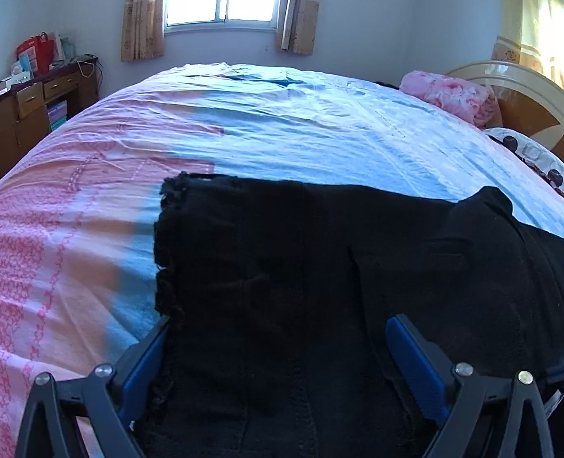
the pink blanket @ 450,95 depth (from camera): 100.4 centimeters
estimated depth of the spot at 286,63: 186.2 centimeters
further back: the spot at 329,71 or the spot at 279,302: the spot at 329,71
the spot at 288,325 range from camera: 9.9 centimeters
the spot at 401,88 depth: 123.3 centimeters
